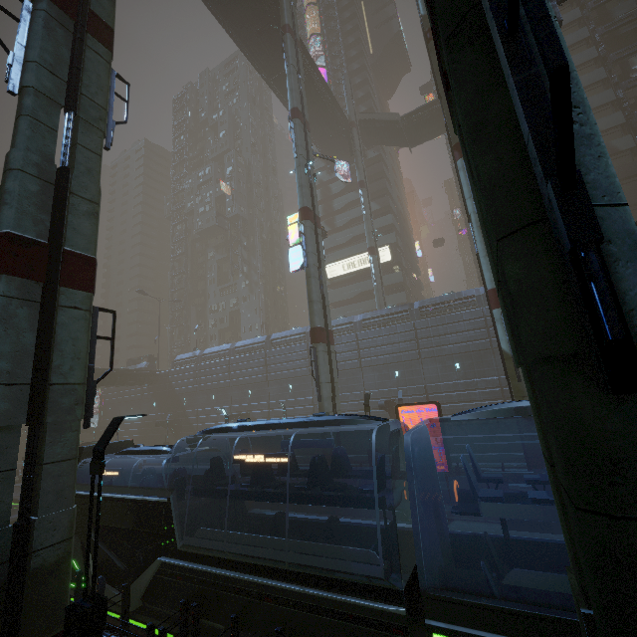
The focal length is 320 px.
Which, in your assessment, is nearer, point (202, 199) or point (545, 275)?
point (545, 275)

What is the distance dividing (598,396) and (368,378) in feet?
101

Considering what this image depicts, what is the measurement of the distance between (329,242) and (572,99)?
49630 millimetres

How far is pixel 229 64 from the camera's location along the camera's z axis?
77625mm

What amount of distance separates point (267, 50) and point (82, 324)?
3733cm

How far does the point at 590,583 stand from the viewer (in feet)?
6.91

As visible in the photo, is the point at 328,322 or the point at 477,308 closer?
the point at 328,322

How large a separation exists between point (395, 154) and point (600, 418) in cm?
7054

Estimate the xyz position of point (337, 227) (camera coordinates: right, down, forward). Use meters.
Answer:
(3.09, -14.48, 50.66)

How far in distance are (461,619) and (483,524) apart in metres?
9.76

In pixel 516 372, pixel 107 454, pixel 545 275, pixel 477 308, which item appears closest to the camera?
pixel 545 275

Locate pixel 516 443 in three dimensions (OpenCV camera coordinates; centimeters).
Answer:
(1568, 991, 2528)

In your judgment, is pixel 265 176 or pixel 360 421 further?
pixel 265 176

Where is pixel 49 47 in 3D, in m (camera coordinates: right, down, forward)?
(-7.97, -8.03, 9.43)

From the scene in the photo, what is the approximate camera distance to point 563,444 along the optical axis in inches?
79.8

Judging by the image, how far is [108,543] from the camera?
33.2 feet

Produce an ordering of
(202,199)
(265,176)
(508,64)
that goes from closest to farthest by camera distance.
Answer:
(508,64) < (202,199) < (265,176)

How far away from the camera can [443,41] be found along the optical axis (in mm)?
3096

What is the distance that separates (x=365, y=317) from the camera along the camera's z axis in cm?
3378

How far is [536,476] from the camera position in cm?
677

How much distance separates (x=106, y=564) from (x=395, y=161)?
66.7 metres

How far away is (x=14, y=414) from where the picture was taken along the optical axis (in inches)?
280

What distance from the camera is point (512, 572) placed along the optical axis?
5285mm
